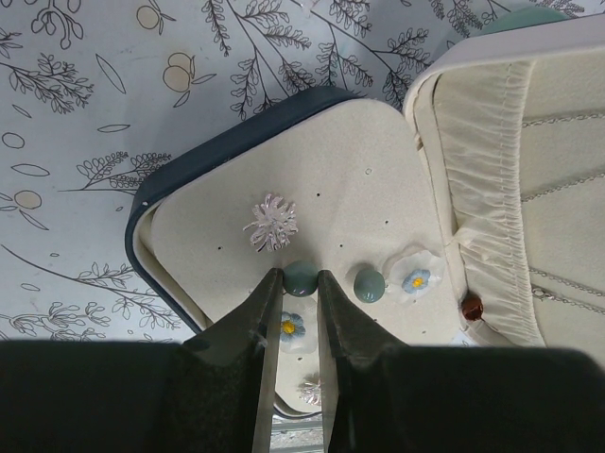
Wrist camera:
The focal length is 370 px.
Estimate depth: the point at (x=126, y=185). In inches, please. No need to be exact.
6

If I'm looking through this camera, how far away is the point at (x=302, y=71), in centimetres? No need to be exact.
14

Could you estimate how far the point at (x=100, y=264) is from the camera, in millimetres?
159

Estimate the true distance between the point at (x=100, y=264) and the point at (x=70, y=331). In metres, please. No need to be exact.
0.04

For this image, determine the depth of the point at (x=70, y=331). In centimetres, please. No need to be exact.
17

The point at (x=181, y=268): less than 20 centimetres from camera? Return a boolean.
True

